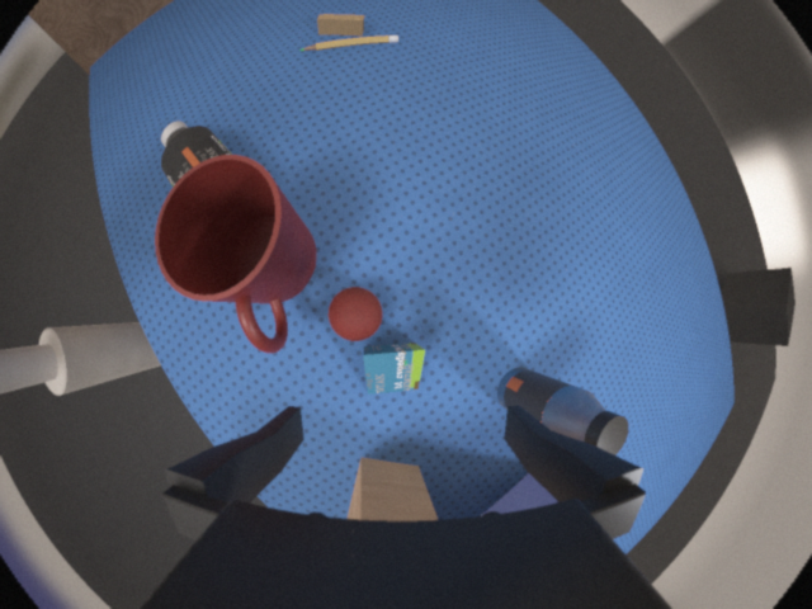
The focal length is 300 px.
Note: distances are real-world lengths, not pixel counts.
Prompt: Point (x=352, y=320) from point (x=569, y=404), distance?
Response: 16 centimetres.

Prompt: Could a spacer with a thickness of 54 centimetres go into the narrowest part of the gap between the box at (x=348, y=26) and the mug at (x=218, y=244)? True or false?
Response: False.

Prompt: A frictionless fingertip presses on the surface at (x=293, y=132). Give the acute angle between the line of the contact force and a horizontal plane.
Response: 90°.

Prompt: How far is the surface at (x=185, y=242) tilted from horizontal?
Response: 90°.

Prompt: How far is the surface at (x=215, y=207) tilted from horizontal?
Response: 90°.

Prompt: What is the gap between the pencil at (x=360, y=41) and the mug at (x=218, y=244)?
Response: 21 centimetres.

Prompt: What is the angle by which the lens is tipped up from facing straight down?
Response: 8°.

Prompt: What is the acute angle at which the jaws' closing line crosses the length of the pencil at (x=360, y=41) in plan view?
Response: 11°.

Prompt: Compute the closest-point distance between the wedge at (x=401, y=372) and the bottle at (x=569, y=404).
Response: 8 centimetres.

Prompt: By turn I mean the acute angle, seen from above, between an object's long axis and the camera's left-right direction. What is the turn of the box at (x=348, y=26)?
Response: 6°.

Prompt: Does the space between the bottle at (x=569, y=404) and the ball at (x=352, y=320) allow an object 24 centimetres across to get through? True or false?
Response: False.

